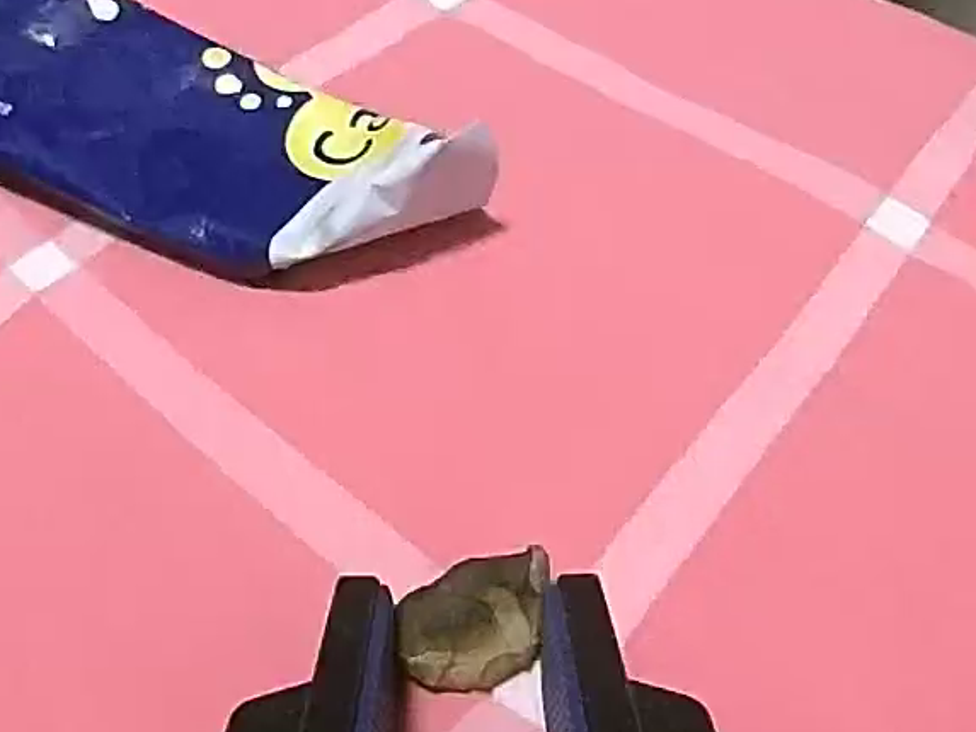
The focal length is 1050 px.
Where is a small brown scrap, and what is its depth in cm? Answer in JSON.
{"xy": [470, 617], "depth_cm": 12.2}
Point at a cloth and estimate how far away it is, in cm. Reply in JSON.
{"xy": [973, 431], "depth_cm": 14.1}
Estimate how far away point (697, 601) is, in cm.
12.8
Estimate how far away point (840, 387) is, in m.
0.150
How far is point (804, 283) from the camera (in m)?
0.164
